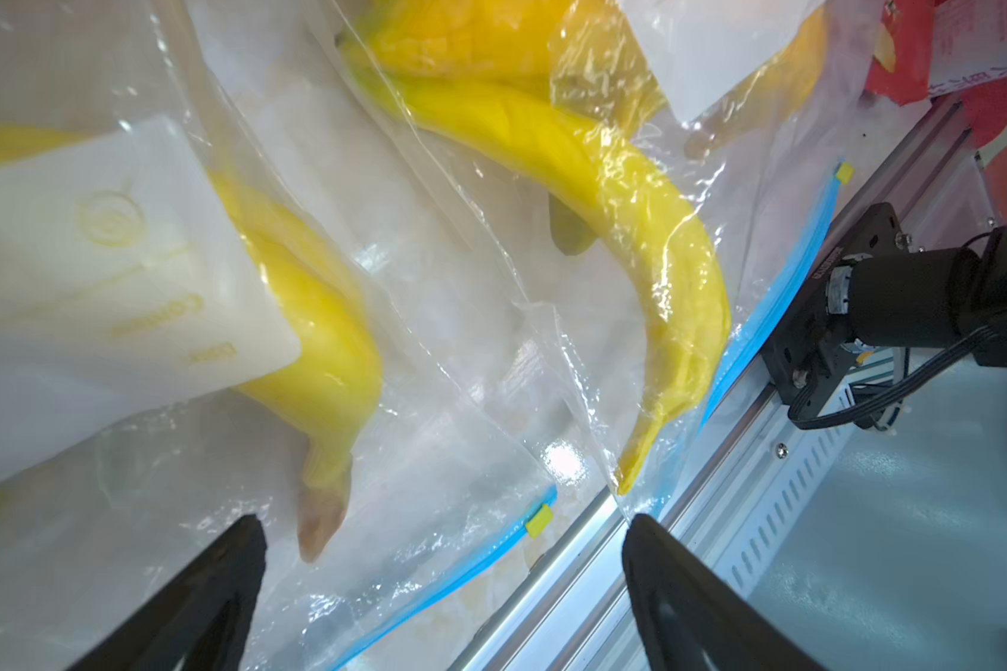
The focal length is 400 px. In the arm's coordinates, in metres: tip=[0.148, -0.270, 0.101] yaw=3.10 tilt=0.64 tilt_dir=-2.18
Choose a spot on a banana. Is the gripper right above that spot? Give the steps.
Banana: at (322, 394)
Spot straight below the gripper: (371, 438)
Gap right in the picture: about -0.027 m
Gap up in the picture: about 0.030 m
Picture right, in the arm's axes = (cos(yaw), sin(yaw)) = (cos(3.10), sin(3.10)) = (-0.999, 0.042)
Picture up, in the arm's axes = (-sin(yaw), cos(yaw)) = (-0.042, -0.999)
Move = gap right * picture right + gap up * picture up = -0.027 * (-0.999, 0.042) + 0.030 * (-0.042, -0.999) = (0.026, -0.031) m
Target = tip + move = (0.148, -0.270) + (0.026, -0.031) = (0.174, -0.301) m
Distance to move = sqrt(0.026^2 + (-0.031)^2) = 0.040 m
Lined up (within 0.02 m)? 0.040 >= 0.02, so no
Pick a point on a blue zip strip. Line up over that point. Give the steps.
Blue zip strip: at (493, 553)
Spot straight below the gripper: (371, 438)
Gap right in the picture: about 0.058 m
Gap up in the picture: about -0.055 m
Picture right, in the arm's axes = (cos(yaw), sin(yaw)) = (cos(3.10), sin(3.10)) = (-0.999, 0.042)
Picture up, in the arm's axes = (-sin(yaw), cos(yaw)) = (-0.042, -0.999)
Move = gap right * picture right + gap up * picture up = 0.058 * (-0.999, 0.042) + (-0.055) * (-0.042, -0.999) = (-0.056, 0.057) m
Target = tip + move = (0.148, -0.270) + (-0.056, 0.057) = (0.092, -0.213) m
Distance to move = sqrt((-0.056)^2 + 0.057^2) = 0.080 m
Lined up before moving (within 0.02 m)? 0.080 >= 0.02, so no
